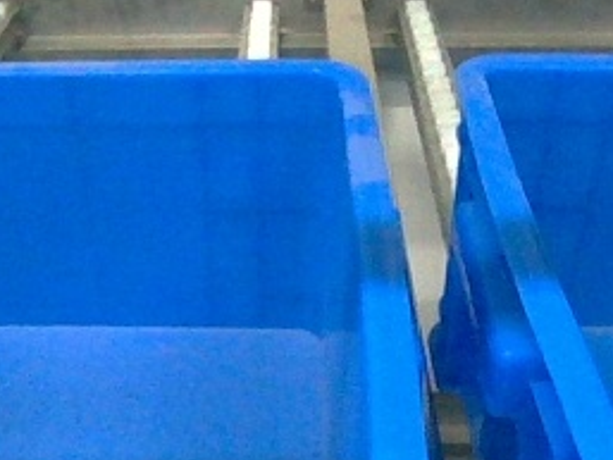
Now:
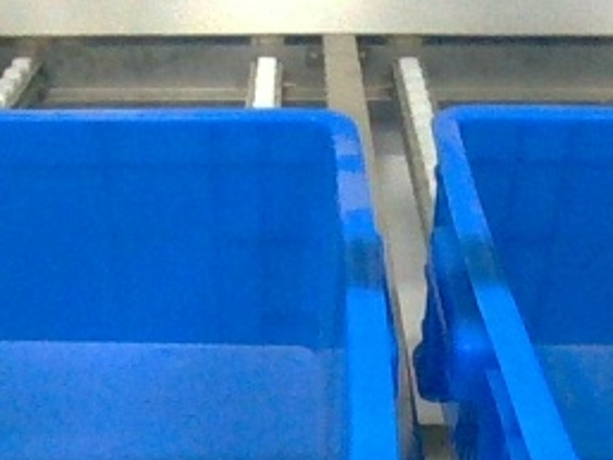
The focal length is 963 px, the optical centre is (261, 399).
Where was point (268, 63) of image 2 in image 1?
[263, 7]
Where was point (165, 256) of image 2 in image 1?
[149, 229]
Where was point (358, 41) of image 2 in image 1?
out of view
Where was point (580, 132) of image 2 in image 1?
out of view
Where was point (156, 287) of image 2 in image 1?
[139, 264]
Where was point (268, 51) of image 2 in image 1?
out of view
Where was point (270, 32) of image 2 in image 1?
out of view
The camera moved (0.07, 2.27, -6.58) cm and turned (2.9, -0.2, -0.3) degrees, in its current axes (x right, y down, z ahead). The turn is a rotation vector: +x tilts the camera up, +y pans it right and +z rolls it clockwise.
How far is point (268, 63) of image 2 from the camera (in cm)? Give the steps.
Match in image 1: (263, 7)
Lens distortion: small
Corrected for the turn = (263, 7) rotated by (-2.9, 0.2, 0.3) degrees = (268, 63)
Disparity in x = 268 − 268 = 0 px, too small to triangulate
Depth ≈ 111.8 cm
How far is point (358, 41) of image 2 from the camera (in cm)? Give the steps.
Match in image 1: out of view, so can't triangulate
Depth ≈ 115.0 cm
